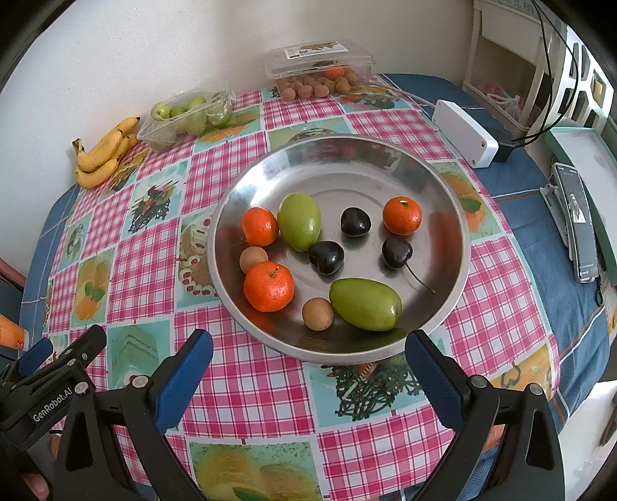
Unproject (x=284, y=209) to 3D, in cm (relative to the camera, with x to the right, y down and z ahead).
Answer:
(-1.9, -4.8, 19.9)

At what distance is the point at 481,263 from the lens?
18.3 cm

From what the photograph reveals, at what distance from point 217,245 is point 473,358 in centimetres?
24.1

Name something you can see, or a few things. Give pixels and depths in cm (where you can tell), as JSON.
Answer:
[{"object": "round metal plate", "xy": [439, 183], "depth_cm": 19.1}, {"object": "white power strip", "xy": [464, 133], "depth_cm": 22.3}, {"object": "phone", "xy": [579, 221]}]

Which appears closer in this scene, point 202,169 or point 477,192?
point 477,192

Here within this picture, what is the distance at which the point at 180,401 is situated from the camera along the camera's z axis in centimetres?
6.7

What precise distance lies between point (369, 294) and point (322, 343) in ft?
0.158

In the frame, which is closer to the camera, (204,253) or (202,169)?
(204,253)

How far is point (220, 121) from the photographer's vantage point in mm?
320

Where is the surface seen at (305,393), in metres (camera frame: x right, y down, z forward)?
(-0.001, 0.099, 0.162)

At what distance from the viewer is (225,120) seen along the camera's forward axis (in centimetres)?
32.5

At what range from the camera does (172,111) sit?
0.344 metres

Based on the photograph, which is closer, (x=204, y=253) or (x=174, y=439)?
(x=174, y=439)

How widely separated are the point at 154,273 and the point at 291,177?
0.191 meters

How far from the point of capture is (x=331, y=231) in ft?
0.721

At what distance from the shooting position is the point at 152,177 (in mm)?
306

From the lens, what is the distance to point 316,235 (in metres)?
0.196

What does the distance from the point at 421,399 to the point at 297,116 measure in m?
0.381
